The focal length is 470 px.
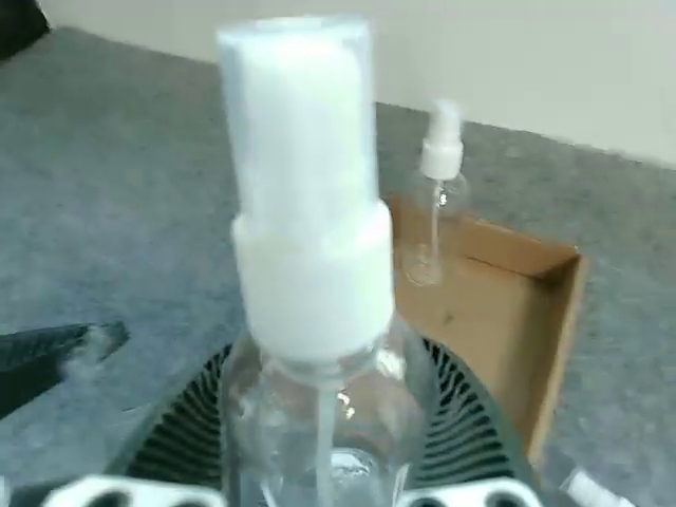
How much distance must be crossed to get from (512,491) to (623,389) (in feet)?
0.89

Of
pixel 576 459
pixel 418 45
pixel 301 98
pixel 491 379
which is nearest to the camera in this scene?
pixel 301 98

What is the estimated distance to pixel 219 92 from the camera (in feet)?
1.70

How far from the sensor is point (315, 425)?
0.09 metres

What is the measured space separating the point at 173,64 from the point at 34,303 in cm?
32.1

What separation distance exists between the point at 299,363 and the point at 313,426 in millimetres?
14

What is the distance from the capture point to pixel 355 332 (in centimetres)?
8.8

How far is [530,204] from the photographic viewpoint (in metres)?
0.39

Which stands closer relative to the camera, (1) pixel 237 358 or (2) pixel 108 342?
(1) pixel 237 358

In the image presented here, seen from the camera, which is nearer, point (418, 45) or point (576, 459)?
point (576, 459)

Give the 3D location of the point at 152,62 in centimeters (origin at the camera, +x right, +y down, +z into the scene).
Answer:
(-23.2, -22.5, 56.2)

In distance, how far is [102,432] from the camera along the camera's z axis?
307 mm

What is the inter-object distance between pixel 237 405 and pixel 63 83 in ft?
1.95

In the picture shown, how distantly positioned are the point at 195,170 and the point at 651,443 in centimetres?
40.8

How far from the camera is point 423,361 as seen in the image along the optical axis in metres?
0.10

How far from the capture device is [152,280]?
37.5 centimetres

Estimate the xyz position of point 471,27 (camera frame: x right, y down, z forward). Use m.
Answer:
(0.100, -0.187, 0.396)

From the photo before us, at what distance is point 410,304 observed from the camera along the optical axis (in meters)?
0.34

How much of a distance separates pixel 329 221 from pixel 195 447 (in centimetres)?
4.8

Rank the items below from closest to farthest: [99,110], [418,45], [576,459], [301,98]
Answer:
1. [301,98]
2. [576,459]
3. [418,45]
4. [99,110]

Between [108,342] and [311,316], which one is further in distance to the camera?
[108,342]

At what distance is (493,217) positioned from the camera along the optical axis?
38.5cm

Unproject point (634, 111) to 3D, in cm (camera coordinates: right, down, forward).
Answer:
(22.9, -11.5, 38.6)
